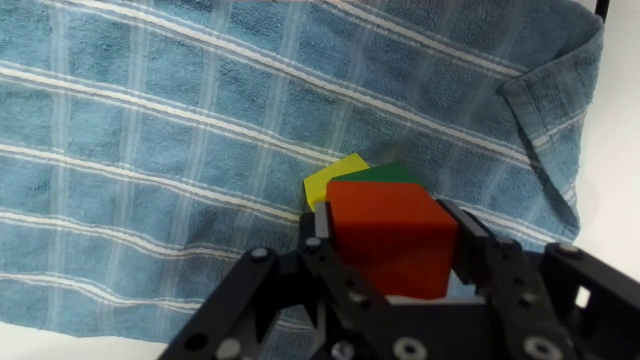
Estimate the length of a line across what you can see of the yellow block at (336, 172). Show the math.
True size ≈ 5.3 cm
Endpoints: (306, 197), (359, 155)
Size in pixels = sqrt((359 - 306)^2 + (197 - 155)^2) = 68 px
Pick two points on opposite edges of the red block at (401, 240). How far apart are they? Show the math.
True size ≈ 4.8 cm
Endpoints: (335, 238), (454, 242)
Size in pixels = sqrt((454 - 335)^2 + (242 - 238)^2) = 119 px
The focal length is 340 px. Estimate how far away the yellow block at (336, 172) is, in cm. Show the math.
Depth = focal length * true size / size in pixels = 340 * 5.3 / 68 = 26.5 cm
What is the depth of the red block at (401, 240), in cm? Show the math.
Depth = focal length * true size / size in pixels = 340 * 4.8 / 119 = 13.7 cm
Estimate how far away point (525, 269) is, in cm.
9.9
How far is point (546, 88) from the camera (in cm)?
25.5
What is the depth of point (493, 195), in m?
0.297
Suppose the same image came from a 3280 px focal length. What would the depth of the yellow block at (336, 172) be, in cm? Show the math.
Depth = focal length * true size / size in pixels = 3280 * 5.3 / 68 = 255.6 cm
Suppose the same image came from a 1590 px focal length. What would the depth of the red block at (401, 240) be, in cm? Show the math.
Depth = focal length * true size / size in pixels = 1590 * 4.8 / 119 = 64.1 cm
